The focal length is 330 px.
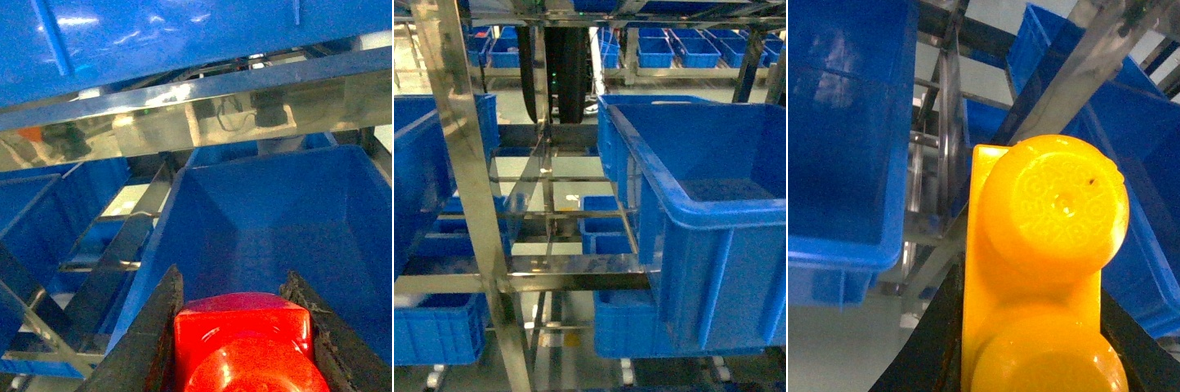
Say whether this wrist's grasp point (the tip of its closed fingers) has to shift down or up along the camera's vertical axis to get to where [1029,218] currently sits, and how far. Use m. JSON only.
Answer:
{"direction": "up", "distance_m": 0.021}

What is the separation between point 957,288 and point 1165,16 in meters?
0.220

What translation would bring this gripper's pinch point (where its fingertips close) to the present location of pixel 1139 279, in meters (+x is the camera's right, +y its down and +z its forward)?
(0.182, 0.079, 0.302)

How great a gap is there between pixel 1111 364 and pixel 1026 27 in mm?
981

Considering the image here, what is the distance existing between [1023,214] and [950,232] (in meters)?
0.423

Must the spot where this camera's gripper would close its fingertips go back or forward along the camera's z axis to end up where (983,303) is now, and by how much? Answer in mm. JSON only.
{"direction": "back", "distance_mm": 29}

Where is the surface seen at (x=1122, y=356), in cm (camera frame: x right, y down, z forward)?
(2.7, 3.2, 6.4)

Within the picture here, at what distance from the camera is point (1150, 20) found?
0.207m

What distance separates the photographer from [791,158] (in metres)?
0.479

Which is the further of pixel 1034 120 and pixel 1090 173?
pixel 1034 120

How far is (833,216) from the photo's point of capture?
1.463 ft

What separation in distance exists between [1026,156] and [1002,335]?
36 mm

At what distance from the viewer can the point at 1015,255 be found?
0.062m

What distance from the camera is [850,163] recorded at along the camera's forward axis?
1.662 feet

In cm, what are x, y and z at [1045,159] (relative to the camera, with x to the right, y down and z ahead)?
(1.2, -0.7, 6.3)

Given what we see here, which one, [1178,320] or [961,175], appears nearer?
[1178,320]

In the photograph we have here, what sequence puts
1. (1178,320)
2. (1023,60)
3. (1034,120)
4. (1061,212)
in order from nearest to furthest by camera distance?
(1061,212) → (1034,120) → (1178,320) → (1023,60)

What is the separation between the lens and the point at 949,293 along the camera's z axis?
0.072m

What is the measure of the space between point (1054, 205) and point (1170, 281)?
1.233 feet

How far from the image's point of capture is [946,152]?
67.2 centimetres

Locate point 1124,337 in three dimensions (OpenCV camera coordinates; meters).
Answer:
(0.029, 0.029, 0.066)

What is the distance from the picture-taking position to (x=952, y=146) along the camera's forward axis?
66.7 cm

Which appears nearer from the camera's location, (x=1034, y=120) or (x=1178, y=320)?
(x=1034, y=120)

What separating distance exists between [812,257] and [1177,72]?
4.004 ft

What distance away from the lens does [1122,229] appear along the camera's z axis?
2.47 inches

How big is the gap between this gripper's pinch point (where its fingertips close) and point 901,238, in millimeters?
193

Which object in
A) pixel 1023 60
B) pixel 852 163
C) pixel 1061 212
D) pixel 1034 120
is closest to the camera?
pixel 1061 212
